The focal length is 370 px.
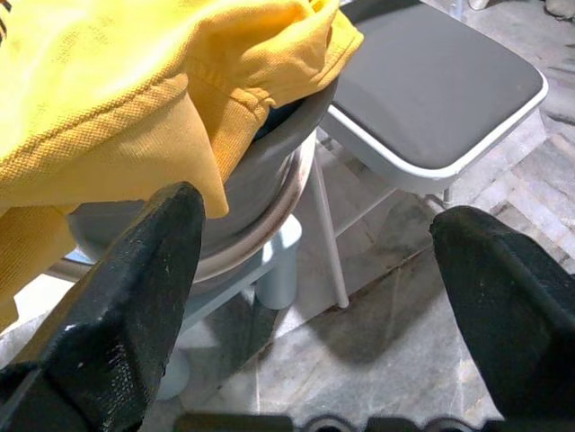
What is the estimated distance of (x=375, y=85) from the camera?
21.71 inches

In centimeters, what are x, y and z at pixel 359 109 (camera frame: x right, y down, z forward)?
(10.4, -14.4, 52.0)

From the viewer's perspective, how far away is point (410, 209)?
3.141ft

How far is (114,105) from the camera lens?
0.120 meters

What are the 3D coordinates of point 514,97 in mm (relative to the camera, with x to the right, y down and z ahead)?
(367, -180, 576)

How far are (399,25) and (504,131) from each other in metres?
0.281

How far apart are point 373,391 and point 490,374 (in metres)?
0.747

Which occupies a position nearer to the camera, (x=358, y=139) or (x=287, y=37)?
(x=287, y=37)

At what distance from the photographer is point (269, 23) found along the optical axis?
19.1 cm

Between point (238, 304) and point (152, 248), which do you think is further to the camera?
point (238, 304)

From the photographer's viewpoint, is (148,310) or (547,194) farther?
(547,194)

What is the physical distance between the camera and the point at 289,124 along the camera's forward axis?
226 mm

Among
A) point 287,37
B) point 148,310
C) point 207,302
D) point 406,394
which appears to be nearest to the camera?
point 148,310

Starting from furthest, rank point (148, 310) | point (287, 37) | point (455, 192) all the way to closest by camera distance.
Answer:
point (455, 192)
point (287, 37)
point (148, 310)

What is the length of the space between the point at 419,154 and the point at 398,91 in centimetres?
12.7

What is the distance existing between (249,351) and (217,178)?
2.115ft

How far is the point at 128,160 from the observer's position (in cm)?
13.1

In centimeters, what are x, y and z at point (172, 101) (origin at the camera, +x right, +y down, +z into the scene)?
(-4.5, -4.1, 13.7)

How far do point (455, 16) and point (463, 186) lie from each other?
47.0cm

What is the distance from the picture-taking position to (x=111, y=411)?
0.199ft

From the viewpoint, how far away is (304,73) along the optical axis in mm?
205

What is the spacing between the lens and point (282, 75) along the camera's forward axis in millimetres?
196

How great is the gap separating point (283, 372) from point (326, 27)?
68.4 centimetres
